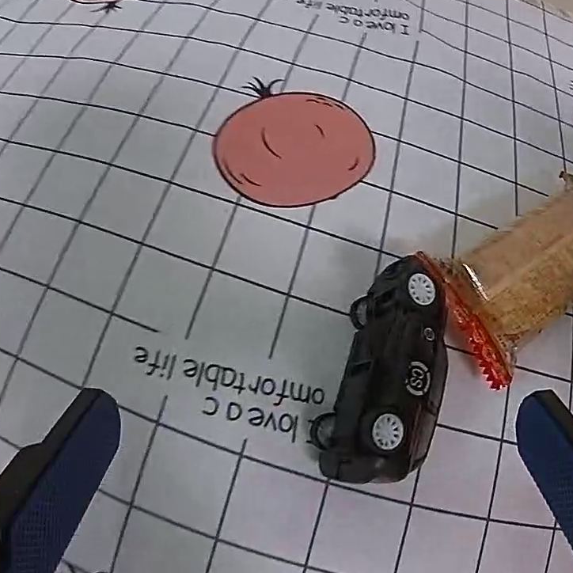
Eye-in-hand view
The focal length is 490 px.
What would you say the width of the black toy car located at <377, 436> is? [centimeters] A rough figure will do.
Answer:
3
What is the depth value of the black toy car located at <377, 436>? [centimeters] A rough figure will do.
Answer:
12
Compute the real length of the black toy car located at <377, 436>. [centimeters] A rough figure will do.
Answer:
7
